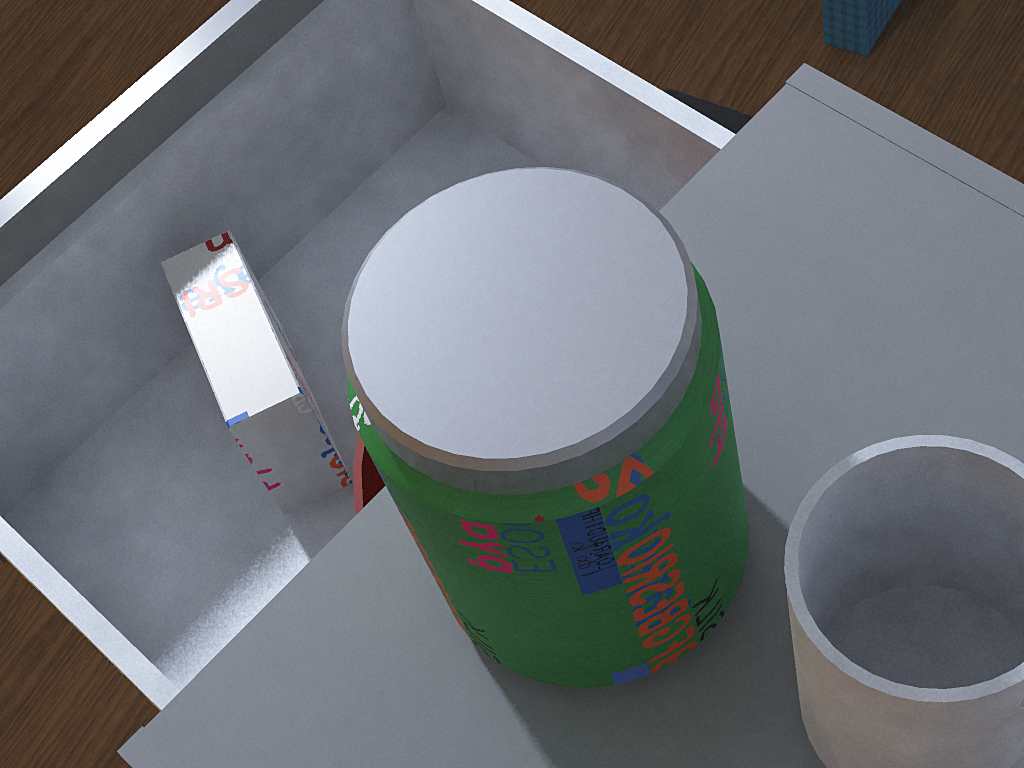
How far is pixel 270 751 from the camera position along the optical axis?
1.593 ft

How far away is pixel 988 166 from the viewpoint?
54.1cm

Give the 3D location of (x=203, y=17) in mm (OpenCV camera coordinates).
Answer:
(-416, -495, 2362)

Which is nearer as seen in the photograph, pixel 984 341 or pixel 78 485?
pixel 984 341

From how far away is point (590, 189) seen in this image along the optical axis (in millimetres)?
406

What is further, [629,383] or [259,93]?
[259,93]

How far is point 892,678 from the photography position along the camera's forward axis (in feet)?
1.51

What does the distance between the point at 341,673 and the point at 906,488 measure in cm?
17.0

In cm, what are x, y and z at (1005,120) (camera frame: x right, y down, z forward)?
(57.4, -30.7, 203.6)

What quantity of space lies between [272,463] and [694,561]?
0.793 feet

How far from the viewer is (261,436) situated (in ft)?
2.04

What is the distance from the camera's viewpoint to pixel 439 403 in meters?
0.38

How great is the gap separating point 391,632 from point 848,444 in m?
0.14

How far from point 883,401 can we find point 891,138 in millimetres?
96

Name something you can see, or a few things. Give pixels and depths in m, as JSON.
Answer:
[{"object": "jar", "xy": [553, 421], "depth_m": 0.376}]

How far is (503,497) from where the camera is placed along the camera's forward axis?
0.39 meters

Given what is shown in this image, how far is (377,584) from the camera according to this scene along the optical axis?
506 millimetres

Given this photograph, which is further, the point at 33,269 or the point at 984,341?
the point at 33,269
